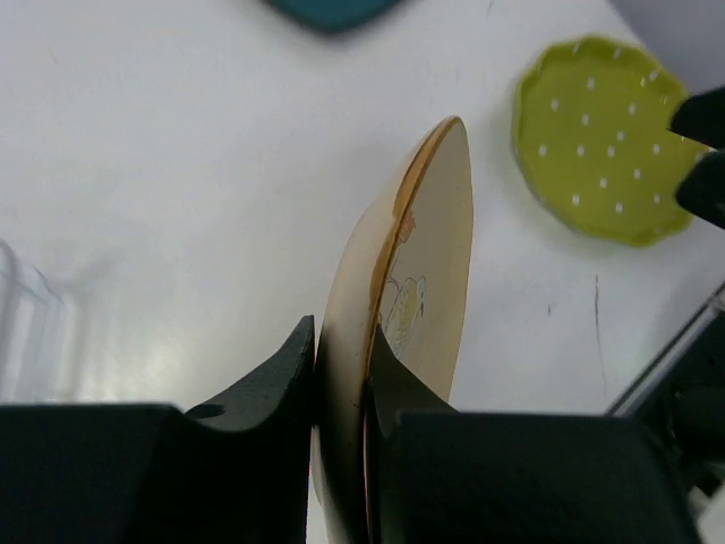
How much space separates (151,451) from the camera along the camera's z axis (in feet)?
0.12

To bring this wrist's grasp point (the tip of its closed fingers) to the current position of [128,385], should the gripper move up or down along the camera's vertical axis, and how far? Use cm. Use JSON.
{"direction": "down", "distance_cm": 5.4}

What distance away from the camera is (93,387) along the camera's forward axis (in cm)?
28.1

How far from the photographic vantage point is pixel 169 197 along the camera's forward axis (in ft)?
1.02

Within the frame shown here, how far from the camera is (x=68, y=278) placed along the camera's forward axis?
0.950ft

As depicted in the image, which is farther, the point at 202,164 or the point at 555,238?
the point at 555,238

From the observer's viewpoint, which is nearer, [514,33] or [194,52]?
[194,52]

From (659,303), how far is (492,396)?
179 millimetres

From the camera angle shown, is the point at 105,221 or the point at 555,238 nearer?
the point at 105,221

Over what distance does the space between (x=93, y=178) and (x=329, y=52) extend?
203 mm

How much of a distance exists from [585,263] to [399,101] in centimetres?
20.6

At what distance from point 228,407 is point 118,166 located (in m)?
0.29

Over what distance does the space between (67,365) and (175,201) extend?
0.419 feet

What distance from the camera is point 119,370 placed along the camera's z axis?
0.937ft

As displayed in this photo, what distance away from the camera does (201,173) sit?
0.32 m

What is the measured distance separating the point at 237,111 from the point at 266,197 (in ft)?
0.23

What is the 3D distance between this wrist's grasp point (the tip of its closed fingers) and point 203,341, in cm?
18.2

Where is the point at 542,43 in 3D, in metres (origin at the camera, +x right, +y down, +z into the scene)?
(0.167, -0.213, 0.404)

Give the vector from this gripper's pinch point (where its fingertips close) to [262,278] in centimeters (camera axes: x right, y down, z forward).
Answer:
(-6.4, -1.5, 16.6)

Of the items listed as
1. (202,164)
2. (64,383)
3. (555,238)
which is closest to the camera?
(64,383)

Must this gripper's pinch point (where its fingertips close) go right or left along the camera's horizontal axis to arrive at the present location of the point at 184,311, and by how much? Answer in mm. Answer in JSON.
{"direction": "left", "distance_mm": 114}

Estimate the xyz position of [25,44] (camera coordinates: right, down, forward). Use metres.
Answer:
(-0.238, -0.163, 0.312)

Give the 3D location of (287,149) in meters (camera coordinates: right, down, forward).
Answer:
(-0.056, -0.096, 0.336)

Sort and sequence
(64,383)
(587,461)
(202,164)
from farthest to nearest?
(202,164), (64,383), (587,461)

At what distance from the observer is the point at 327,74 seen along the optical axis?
355mm

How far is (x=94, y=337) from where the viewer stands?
0.29 metres

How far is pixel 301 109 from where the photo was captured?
345mm
